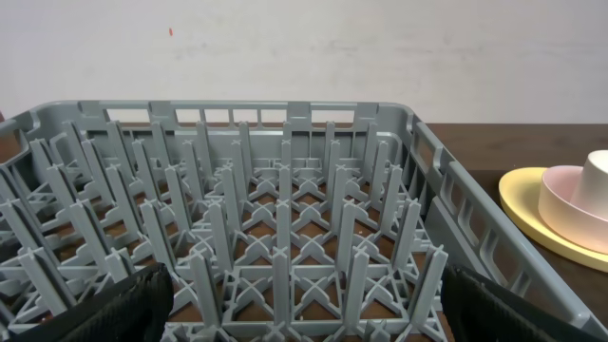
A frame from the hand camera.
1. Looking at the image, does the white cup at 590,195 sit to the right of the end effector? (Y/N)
Y
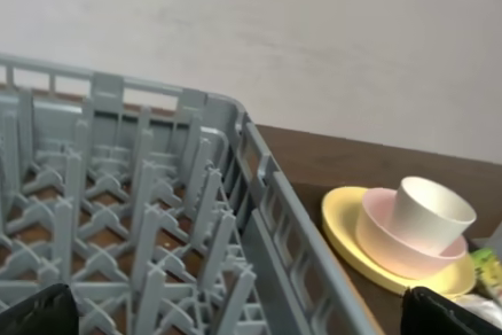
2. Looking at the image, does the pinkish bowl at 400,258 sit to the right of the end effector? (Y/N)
Y
